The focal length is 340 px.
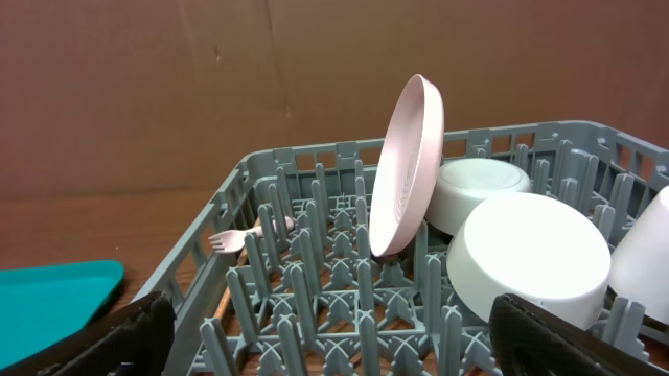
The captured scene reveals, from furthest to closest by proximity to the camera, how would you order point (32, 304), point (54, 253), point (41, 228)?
1. point (41, 228)
2. point (54, 253)
3. point (32, 304)

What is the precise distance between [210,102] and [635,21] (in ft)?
2.204

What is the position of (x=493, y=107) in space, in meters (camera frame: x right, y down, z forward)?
(0.268, -0.131, 0.557)

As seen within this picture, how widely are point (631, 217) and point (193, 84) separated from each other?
65.2 centimetres

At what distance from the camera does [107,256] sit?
1.589 feet

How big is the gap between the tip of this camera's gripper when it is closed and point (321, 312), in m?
0.256

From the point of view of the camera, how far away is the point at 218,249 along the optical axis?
34.8 cm

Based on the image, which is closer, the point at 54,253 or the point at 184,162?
the point at 54,253

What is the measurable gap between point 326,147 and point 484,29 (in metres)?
0.301

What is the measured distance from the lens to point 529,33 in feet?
1.667

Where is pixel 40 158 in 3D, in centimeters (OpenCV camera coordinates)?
(-59.5, -5.8, 68.6)

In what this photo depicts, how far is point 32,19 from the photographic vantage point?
565 mm

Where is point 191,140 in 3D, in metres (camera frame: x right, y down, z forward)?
(-0.262, -0.087, 0.634)

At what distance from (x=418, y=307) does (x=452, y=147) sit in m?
0.298

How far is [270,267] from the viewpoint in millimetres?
392

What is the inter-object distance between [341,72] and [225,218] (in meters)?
0.311

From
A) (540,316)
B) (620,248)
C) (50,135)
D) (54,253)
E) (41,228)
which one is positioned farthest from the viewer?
(50,135)

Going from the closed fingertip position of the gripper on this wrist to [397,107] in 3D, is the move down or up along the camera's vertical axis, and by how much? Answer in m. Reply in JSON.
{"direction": "up", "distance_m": 0.128}

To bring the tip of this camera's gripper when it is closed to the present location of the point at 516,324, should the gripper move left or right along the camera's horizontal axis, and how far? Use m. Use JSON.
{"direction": "right", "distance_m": 0.045}

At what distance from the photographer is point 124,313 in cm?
7.6

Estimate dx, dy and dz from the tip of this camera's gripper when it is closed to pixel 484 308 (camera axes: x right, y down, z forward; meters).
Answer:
(0.115, 0.057, 0.158)

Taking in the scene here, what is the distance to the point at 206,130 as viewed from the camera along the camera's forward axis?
0.622m

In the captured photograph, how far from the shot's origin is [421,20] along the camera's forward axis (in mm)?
512

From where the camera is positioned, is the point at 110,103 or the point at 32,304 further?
the point at 110,103

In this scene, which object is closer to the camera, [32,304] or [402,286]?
[402,286]

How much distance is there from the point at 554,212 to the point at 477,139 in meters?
0.223

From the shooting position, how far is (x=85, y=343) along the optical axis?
0.209 ft
